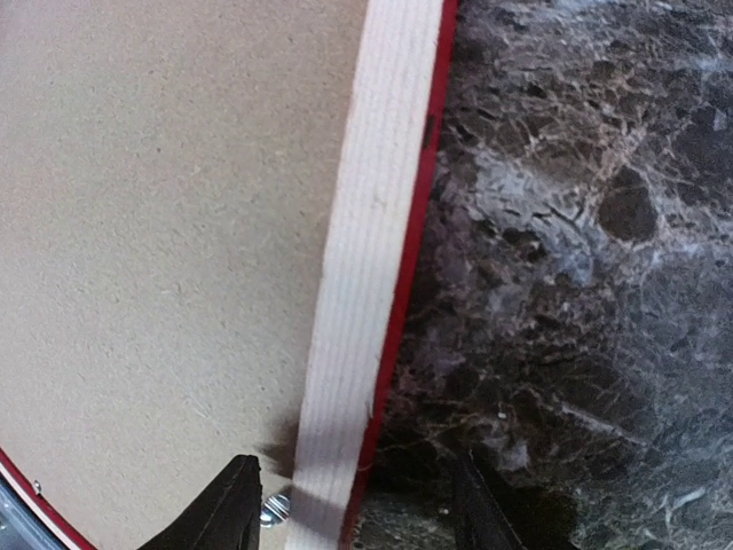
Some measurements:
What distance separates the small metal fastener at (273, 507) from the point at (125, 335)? 8.0 cm.
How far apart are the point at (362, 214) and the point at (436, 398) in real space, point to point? 5.0 cm.
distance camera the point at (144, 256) 11.7 cm.
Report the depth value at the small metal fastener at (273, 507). 11.4 cm.
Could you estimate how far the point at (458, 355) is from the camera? 9.3 cm.
